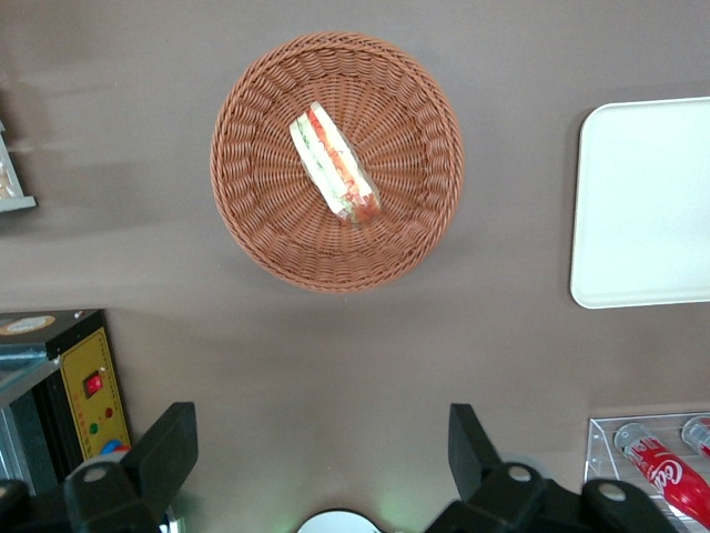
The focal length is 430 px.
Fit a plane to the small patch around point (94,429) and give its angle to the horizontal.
approximately 89°

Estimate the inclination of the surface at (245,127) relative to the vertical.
approximately 29°

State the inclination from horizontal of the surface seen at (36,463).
approximately 2°

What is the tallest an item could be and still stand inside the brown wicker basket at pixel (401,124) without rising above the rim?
approximately 5 centimetres

